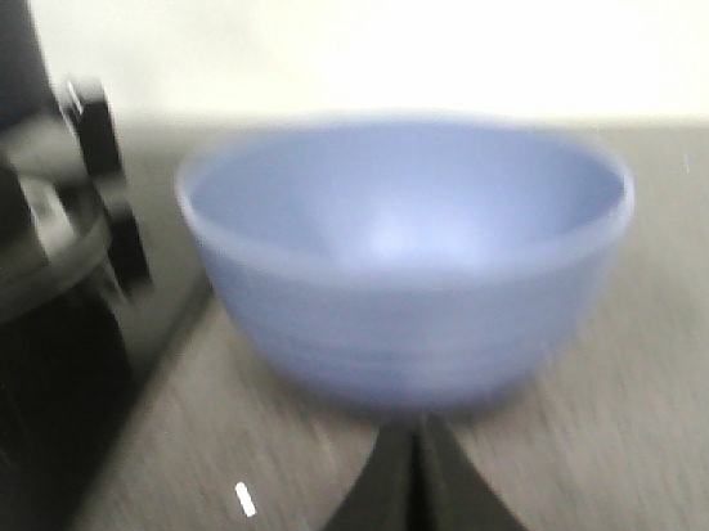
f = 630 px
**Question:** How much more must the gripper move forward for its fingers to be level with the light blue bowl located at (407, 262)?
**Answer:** around 16.4 centimeters

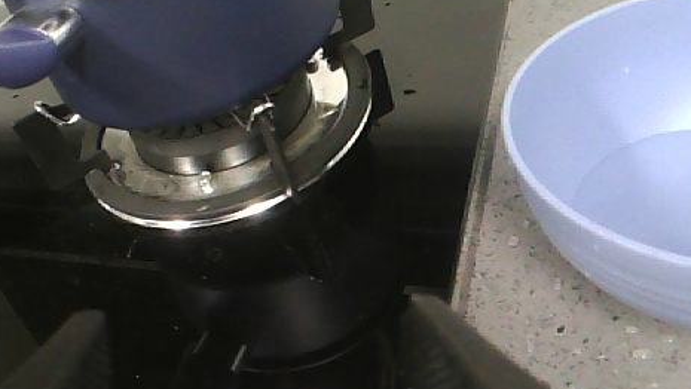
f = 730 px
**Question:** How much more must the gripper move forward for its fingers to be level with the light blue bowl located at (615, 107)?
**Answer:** around 18.9 centimeters

